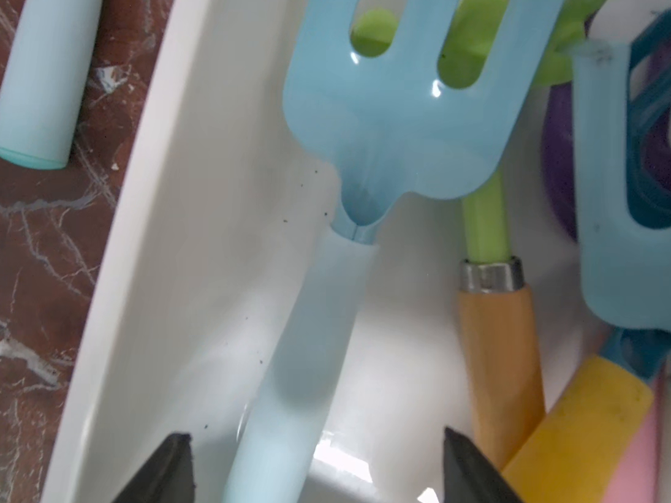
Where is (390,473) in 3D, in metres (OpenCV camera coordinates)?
(0.020, 0.075, 0.161)

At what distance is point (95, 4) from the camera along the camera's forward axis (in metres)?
0.140

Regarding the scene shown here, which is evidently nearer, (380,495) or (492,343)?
(492,343)

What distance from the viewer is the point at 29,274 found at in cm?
16.3

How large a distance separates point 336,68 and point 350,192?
3.3 cm

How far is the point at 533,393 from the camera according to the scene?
135mm

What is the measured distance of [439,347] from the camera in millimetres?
155

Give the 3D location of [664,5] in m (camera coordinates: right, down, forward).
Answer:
(0.111, -0.078, 0.140)

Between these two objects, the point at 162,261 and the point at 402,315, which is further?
the point at 402,315

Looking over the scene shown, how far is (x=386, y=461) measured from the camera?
0.160 m

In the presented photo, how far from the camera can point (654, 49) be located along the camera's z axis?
0.109 metres

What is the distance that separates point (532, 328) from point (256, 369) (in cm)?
9.6

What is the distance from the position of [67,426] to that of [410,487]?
12.0 centimetres

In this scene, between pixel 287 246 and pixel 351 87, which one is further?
pixel 287 246

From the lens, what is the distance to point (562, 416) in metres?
0.122

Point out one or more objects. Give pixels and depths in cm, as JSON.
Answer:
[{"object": "light blue rake", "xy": [401, 100], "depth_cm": 11.5}]

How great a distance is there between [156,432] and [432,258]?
0.336 ft

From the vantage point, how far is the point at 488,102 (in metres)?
0.115
